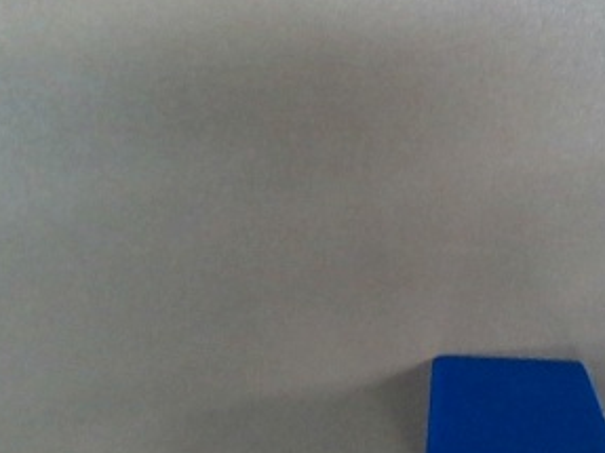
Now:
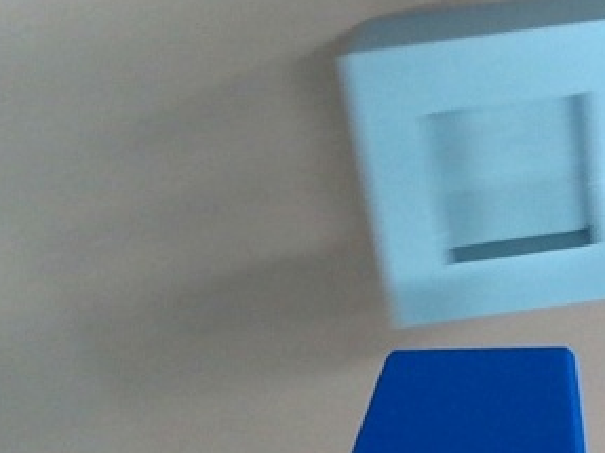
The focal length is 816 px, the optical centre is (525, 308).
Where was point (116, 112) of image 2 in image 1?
[581, 161]
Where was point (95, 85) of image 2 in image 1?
[567, 119]
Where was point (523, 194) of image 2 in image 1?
out of view
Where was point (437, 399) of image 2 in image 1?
moved
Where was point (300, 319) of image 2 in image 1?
out of view
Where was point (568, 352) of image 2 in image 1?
moved
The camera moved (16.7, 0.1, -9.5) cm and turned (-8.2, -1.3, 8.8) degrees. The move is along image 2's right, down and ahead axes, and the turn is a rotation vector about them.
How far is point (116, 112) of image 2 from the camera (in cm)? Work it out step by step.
Match in image 1: (581, 161)
Lens distortion: small
Corrected for the turn = (581, 161) rotated by (8.2, 1.3, -8.8) degrees = (569, 28)
Parallax in x = 569 - 116 = 453 px
Pixels from centre = 569 - 525 = 44 px
Depth = (focal length * move right - pixels from centre * move ahead) / parallax = (816 * 16.7 - 44 * (-9.5)) / 453 = (13627.2 - (-418)) / 453 = 14045.2 / 453 = 31.0 cm
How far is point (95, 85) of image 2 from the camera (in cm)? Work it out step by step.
Match in image 1: (567, 119)
Lens distortion: small
Corrected for the turn = (567, 119) rotated by (8.2, 1.3, -8.8) degrees = (548, -15)
Parallax in x = 548 - 95 = 453 px
Pixels from centre = 548 - 525 = 23 px
Depth = (focal length * move right - pixels from centre * move ahead) / parallax = (816 * 16.7 - 23 * (-9.5)) / 453 = (13627.2 - (-218.5)) / 453 = 13845.7 / 453 = 30.6 cm
